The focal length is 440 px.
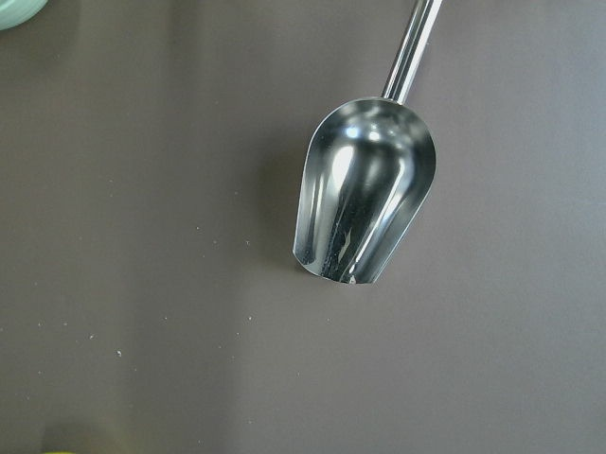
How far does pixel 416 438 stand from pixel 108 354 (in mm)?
264

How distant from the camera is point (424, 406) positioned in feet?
1.184

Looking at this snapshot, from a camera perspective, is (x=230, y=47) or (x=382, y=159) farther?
(x=230, y=47)

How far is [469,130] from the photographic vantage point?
14.27 inches

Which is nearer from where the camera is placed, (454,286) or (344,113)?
(344,113)

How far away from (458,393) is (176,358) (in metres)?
0.235

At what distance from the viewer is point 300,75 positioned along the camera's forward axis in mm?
365

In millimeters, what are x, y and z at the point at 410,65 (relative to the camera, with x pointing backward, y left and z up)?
(-315, -76, 115)

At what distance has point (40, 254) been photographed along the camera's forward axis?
1.197 ft

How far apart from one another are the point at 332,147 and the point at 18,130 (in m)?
0.264

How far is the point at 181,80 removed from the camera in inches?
14.38

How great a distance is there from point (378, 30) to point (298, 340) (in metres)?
0.266

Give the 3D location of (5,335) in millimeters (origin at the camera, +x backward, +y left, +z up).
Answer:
(-364, 250, -92)

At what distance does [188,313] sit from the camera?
1.192 ft

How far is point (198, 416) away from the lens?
14.27 inches

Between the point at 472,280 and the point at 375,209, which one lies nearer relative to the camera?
the point at 375,209

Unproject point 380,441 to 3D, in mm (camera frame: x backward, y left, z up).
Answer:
(-361, -63, -178)

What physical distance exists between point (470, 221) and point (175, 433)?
30.0 cm

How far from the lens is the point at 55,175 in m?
0.365

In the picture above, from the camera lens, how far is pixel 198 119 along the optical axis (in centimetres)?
36.5

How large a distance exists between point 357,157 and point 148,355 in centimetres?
23.6
